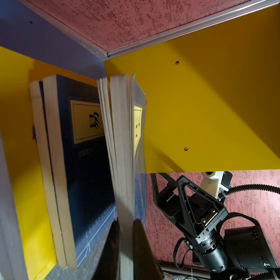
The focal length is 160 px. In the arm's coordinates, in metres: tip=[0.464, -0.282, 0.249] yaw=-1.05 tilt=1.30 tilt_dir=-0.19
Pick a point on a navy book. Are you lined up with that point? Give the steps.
Navy book: pixel (122, 145)
Spot straight below the gripper: (63, 226)
Error right in the picture ≈ -0.025 m (measured in the arm's xy plane; from this camera angle, the point appears right of the landing spot)
Error up in the picture ≈ 0.041 m
Picture right, in the arm's axes = (cos(yaw), sin(yaw)) = (cos(-1.05), sin(-1.05)) = (0.498, -0.867)
Picture up, in the arm's axes = (-sin(yaw), cos(yaw)) = (0.867, 0.498)
Move = error right × picture right + error up × picture up = -0.025 × (0.498, -0.867) + 0.041 × (0.867, 0.498) = (0.023, 0.042) m
Target = tip + move = (0.464, -0.282) + (0.023, 0.042) = (0.487, -0.240) m
Distance to move = √(0.023² + 0.042²) = 0.048 m
Lined up (within 0.02 m)? 0.048 ≥ 0.02, so no
